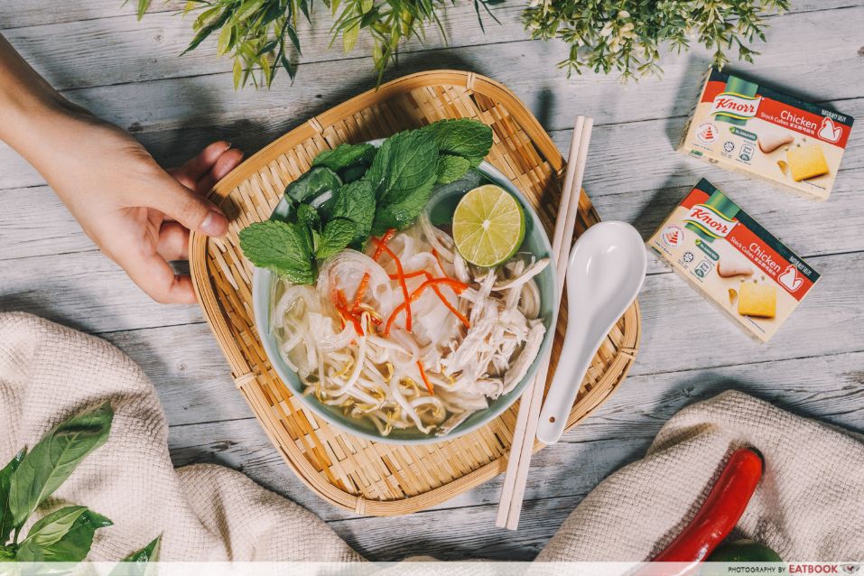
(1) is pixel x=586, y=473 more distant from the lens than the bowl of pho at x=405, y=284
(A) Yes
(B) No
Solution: (A) Yes
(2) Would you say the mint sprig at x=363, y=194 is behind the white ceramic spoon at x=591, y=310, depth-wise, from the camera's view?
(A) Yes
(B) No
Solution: (B) No
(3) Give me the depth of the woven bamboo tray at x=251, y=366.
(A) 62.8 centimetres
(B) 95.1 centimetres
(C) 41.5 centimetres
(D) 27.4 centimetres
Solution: (C) 41.5 centimetres
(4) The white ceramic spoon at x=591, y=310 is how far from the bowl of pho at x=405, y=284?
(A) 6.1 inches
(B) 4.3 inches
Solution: (B) 4.3 inches
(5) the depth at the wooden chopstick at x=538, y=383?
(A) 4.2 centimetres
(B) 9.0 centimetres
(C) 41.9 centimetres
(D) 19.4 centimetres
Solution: (C) 41.9 centimetres
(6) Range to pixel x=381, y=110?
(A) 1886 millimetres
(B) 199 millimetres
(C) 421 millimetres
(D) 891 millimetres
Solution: (C) 421 millimetres
